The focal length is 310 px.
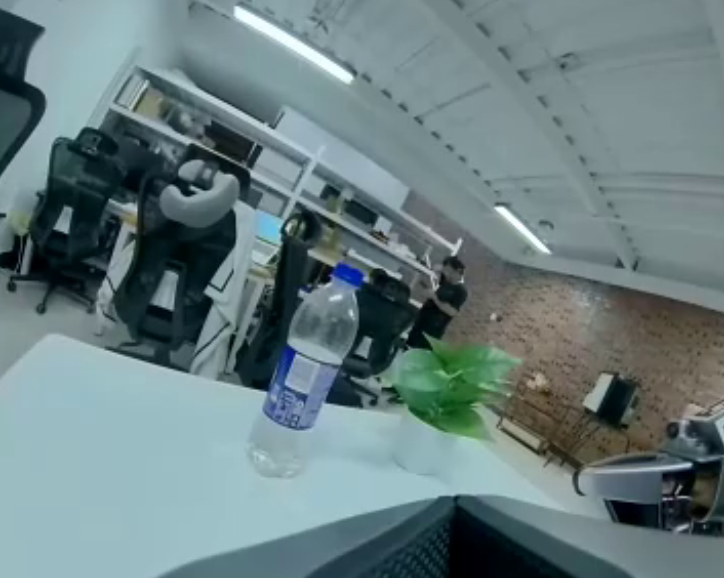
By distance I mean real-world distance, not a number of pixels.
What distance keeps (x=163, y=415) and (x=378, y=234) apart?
3.331m

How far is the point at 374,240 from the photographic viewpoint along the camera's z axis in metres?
3.452

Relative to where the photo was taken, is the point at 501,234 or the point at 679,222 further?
the point at 501,234

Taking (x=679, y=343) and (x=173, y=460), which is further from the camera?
(x=679, y=343)

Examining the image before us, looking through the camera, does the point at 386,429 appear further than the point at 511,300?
No

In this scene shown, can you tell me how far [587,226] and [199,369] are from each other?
4356 millimetres

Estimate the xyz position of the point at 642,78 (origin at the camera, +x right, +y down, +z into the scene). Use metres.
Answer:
(1.627, -1.442, 1.291)

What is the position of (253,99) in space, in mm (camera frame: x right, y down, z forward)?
(-1408, -2323, 3689)

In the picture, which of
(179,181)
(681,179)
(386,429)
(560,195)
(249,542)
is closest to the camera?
(249,542)

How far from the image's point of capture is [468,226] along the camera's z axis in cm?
461.5

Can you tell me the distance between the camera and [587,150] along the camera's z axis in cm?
223.7

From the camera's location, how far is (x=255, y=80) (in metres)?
3.367

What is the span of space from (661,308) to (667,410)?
134.8cm

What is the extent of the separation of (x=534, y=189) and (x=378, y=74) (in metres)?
2.211

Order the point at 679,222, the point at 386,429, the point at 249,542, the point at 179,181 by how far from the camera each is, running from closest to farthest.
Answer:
the point at 249,542 → the point at 386,429 → the point at 179,181 → the point at 679,222

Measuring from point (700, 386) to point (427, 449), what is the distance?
388.9 cm

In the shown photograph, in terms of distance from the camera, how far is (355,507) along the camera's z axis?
0.290 meters

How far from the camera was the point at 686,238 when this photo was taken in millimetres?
2200

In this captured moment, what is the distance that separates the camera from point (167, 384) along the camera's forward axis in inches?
15.24

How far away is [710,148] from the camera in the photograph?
1.254 metres

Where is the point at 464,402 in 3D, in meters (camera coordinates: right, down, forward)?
(0.140, 0.160, 0.400)

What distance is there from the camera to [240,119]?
289.3 centimetres

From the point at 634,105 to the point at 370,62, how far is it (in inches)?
93.79
